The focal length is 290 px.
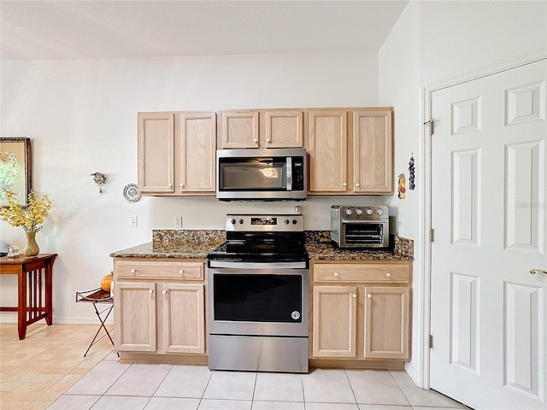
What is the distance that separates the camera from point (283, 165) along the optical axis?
2484 mm

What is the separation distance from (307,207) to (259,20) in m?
1.70

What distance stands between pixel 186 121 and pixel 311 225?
1.53 meters

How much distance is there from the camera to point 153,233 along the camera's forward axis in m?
2.97

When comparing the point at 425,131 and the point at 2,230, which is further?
the point at 2,230

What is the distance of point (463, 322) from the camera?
1874 millimetres

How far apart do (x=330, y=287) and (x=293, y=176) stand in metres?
0.95

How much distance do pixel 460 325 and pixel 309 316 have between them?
993mm

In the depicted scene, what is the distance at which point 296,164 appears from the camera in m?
2.46

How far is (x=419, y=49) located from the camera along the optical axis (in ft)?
6.75

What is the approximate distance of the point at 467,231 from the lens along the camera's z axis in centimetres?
185

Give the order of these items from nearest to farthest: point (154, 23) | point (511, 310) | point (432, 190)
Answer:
point (511, 310), point (432, 190), point (154, 23)

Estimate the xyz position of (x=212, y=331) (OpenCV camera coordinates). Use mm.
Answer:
(-470, 977, 2232)

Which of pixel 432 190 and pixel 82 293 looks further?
pixel 82 293

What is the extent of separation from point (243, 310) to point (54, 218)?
7.68 ft

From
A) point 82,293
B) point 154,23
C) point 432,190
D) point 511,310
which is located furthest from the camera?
point 82,293

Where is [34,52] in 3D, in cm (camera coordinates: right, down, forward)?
(-239, -153, 290)

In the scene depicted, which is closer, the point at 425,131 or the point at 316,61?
the point at 425,131

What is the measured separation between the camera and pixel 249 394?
197 centimetres

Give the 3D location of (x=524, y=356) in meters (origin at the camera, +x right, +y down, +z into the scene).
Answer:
(1.42, 0.86, 1.65)

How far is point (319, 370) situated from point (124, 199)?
2464 mm

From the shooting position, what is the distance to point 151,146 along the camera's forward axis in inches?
102

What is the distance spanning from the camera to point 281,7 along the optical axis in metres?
2.22
